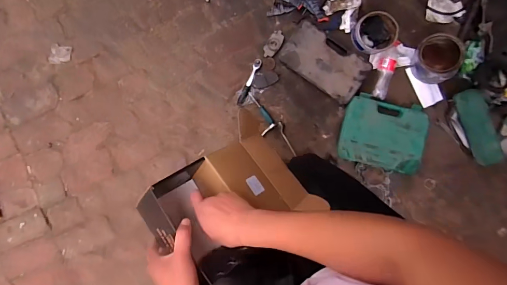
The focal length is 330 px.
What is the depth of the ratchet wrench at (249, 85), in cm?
130.6
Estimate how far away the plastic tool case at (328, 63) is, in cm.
127.4
